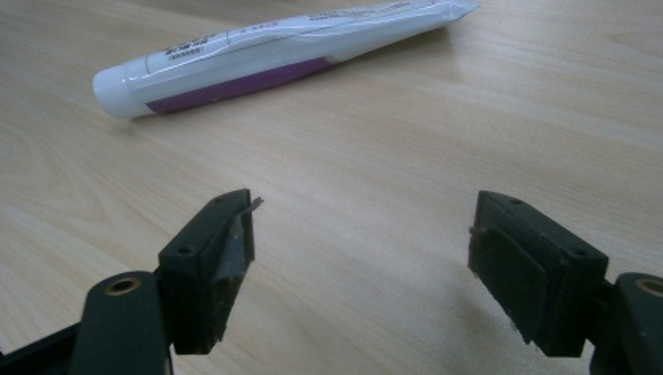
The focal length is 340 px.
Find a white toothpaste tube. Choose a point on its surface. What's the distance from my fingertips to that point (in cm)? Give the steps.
Where the fingertips would meet: at (357, 213), depth ≈ 11.2 cm
White toothpaste tube: at (238, 61), depth ≈ 17.3 cm
Forward = object depth − fingertip depth = 17.3 − 11.2 = 6.1 cm
Right of the fingertips ≈ -5.6 cm
Down from the fingertips ≈ -7.3 cm
Straight-line distance = √(forward² + right² + down²) = √(6.1² + (-5.6)² + (-7.3)²) = 11.0 cm
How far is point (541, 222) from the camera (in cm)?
7.5
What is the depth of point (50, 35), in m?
0.28
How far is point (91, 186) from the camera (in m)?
0.18
